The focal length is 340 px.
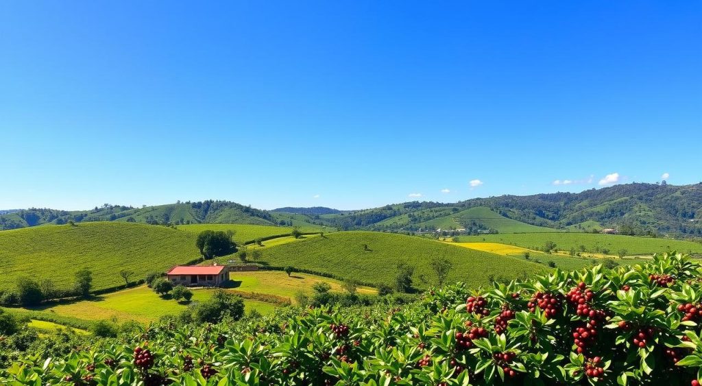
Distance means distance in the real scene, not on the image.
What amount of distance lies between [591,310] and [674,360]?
0.97m

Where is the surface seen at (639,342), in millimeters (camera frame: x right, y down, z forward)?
(3616, 1870, 4211)

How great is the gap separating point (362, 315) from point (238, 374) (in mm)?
16670

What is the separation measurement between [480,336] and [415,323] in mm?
3212

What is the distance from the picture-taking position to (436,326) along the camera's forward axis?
17.3 ft

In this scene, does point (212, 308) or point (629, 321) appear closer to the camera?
point (629, 321)

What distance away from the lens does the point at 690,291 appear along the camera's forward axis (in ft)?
14.8

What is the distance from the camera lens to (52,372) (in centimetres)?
566

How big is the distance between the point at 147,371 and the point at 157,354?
0.42 m

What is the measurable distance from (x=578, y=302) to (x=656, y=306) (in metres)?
1.25

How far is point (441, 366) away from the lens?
14.4 ft

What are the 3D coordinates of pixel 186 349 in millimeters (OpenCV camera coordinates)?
(-3498, 3317, 7141)

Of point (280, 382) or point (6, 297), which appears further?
point (6, 297)

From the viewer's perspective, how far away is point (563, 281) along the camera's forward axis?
5363 millimetres

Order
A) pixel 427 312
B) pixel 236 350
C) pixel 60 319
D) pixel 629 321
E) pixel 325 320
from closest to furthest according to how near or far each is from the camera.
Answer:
pixel 629 321
pixel 236 350
pixel 325 320
pixel 427 312
pixel 60 319

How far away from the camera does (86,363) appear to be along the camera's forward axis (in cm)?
612

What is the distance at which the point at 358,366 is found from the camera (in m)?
5.39

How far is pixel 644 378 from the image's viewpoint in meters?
4.39

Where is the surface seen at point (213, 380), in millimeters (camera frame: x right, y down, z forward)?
(-1801, 2462, 4410)

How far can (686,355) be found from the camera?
4.26 meters

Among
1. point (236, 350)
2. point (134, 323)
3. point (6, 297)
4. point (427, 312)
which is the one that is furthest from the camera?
point (6, 297)

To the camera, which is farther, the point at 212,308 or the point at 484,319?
the point at 212,308

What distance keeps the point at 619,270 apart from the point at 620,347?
2.13m
